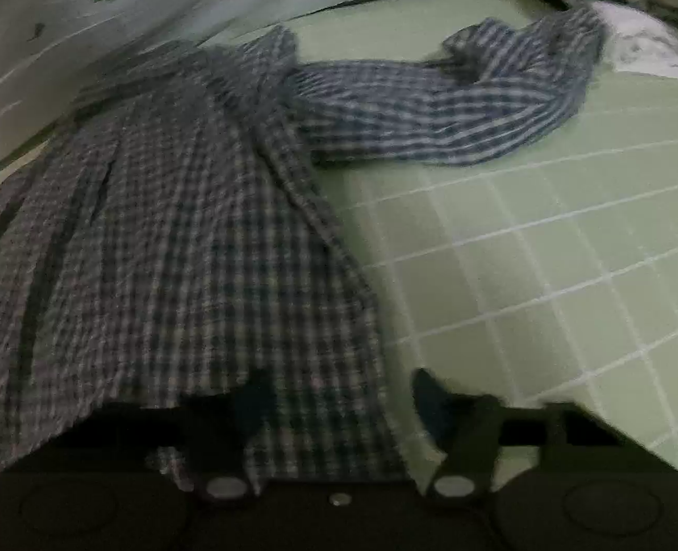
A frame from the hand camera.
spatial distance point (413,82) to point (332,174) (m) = 0.122
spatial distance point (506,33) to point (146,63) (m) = 0.428
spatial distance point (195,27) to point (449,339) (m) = 0.487
